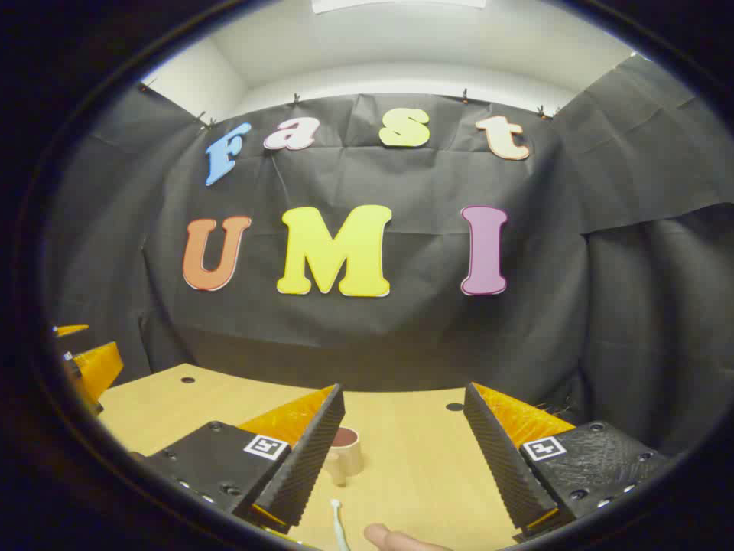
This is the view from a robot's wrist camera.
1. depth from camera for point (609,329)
457 mm
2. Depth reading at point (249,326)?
728 mm
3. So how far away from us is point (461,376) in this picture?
708 mm
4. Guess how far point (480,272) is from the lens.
682 mm
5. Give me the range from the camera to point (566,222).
637 mm
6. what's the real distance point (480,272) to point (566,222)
416 mm
